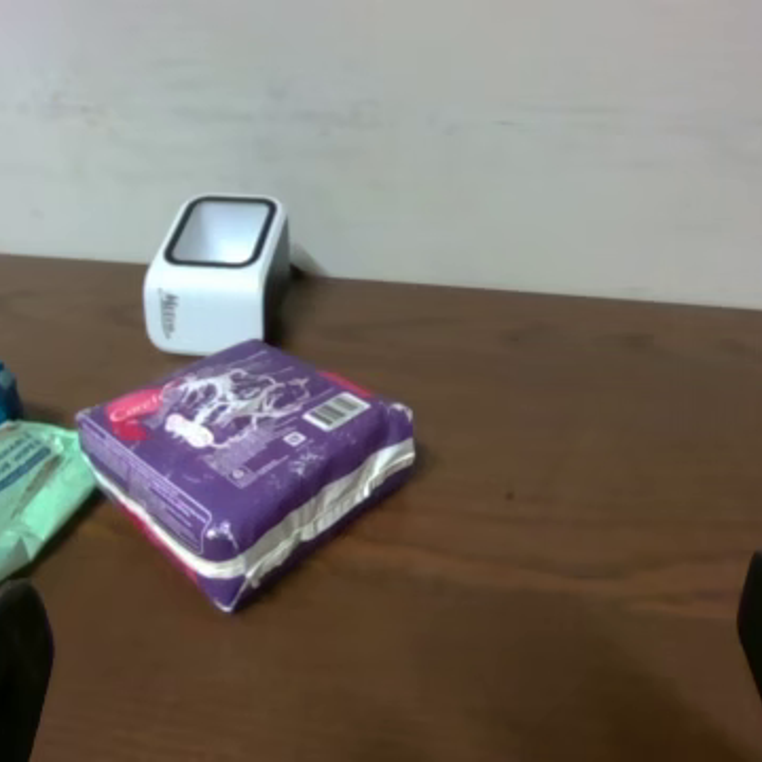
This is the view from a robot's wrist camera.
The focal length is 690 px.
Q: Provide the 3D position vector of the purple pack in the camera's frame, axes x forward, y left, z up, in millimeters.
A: (308, 59, -34)
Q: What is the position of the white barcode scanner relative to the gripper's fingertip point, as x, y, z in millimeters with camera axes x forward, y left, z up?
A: (373, 109, 100)
